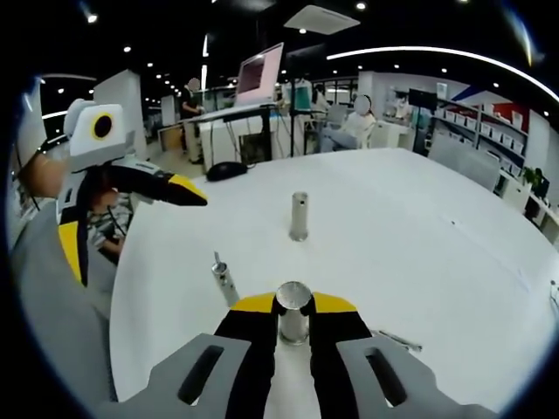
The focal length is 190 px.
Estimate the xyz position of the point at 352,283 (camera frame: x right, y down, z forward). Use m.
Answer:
(0.071, 0.080, 0.189)

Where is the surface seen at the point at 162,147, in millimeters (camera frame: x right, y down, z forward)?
(-3539, -1790, 4046)

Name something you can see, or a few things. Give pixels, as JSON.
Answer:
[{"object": "loose cotter pin", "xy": [397, 341]}]

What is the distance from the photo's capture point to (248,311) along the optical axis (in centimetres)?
7.9

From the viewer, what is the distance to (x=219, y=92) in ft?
13.520

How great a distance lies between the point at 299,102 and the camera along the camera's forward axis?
5.197 ft

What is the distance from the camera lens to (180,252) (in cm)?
22.6

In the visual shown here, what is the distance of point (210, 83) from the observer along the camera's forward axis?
3906 millimetres

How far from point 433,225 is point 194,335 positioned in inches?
15.72

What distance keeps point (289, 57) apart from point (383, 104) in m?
4.288

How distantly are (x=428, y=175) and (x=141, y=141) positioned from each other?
187.61 inches

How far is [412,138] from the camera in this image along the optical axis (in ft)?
9.433

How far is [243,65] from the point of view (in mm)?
647

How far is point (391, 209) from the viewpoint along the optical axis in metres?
0.321

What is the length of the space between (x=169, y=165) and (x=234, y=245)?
394.7 cm

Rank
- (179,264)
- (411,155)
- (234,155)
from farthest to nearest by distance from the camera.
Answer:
(234,155), (411,155), (179,264)

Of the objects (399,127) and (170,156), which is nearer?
(399,127)

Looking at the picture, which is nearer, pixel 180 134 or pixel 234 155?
pixel 234 155
